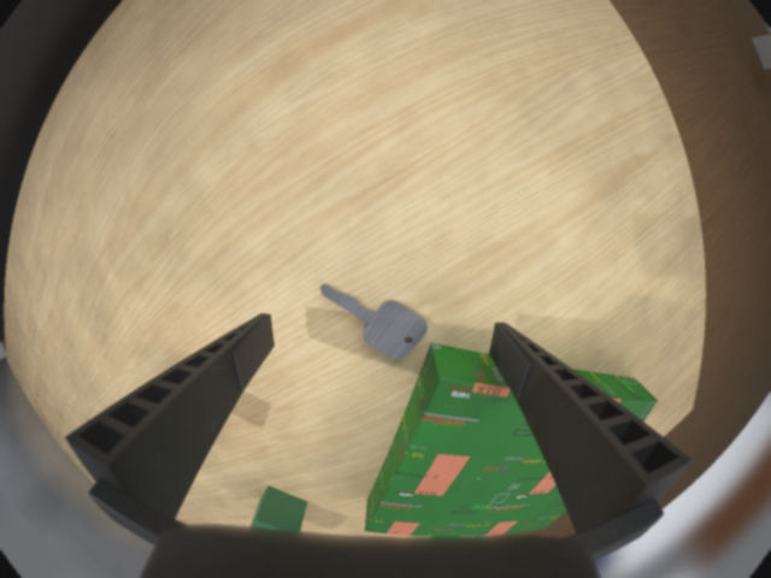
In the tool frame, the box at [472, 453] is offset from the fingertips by 4.7 cm to the right, 6.4 cm down and 1.5 cm back.
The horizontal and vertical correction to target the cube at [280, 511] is 8.5 cm to the left and 16.9 cm down.
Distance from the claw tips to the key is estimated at 1.4 cm.
